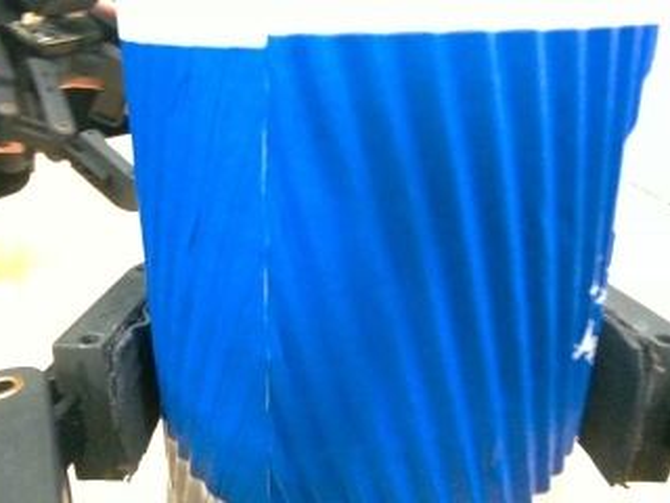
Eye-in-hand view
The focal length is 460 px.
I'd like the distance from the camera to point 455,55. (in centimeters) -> About 4.3 centimeters from the camera.
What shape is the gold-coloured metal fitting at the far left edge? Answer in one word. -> Round
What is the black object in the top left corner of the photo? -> Part of a robot arm
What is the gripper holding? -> A blue ribbed cup
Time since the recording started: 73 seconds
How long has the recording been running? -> 73 seconds
